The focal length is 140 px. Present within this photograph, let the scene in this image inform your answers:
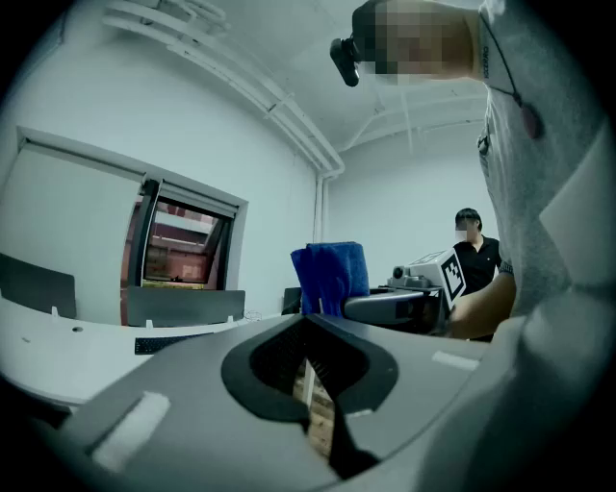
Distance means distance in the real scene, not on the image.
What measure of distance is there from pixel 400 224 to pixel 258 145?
194.4 centimetres

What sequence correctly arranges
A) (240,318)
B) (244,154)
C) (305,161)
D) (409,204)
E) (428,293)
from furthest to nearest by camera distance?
(305,161), (409,204), (244,154), (240,318), (428,293)

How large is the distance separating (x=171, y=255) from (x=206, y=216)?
0.53 metres

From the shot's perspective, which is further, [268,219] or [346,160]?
[346,160]

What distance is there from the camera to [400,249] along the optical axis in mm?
1638

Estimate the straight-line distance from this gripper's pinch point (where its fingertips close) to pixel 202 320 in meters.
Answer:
1.08

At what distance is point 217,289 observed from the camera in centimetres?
123.7

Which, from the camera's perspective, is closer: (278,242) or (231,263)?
(231,263)

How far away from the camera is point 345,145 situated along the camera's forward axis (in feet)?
6.54

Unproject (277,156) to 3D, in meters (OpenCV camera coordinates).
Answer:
(-0.341, -1.068, 1.578)

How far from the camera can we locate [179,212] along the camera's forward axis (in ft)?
3.56

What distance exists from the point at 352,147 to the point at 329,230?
1600 mm

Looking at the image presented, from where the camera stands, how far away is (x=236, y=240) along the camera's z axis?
1243 millimetres

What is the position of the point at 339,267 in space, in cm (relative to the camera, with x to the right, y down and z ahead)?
(3.4, 2.4, 14.6)

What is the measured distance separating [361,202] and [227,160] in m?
1.79

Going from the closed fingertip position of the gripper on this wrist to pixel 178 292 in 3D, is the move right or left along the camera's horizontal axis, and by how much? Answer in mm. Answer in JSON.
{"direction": "left", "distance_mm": 790}

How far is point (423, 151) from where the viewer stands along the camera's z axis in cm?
159.0

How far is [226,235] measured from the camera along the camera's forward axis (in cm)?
131.3

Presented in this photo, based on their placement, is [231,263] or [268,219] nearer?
[231,263]

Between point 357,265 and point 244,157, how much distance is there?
1500 millimetres

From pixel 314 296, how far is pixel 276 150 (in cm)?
189.3

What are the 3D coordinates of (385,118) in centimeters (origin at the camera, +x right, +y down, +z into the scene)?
(127.0, -201.9, 171.5)

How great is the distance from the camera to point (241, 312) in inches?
40.39

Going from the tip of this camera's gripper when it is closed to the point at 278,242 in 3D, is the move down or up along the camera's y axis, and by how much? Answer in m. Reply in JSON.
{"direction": "up", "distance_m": 0.073}

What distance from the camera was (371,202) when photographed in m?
1.96

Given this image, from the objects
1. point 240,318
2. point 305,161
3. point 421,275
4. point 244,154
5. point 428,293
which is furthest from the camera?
point 305,161

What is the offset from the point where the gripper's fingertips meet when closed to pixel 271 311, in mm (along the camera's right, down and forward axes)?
(-350, 626, 1254)
